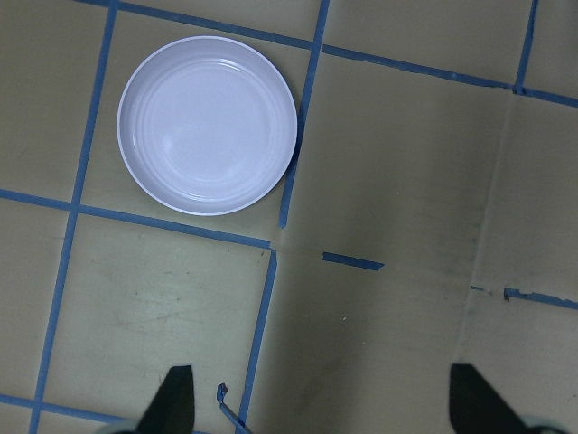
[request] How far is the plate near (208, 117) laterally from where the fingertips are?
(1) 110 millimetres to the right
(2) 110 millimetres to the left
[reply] (2) 110 millimetres to the left
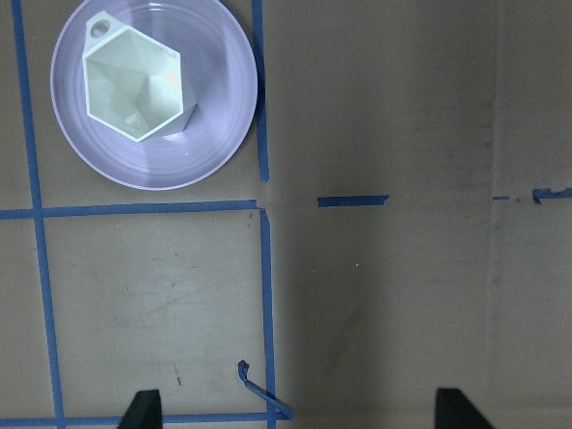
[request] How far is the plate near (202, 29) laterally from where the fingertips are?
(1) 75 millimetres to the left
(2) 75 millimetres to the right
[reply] (1) 75 millimetres to the left
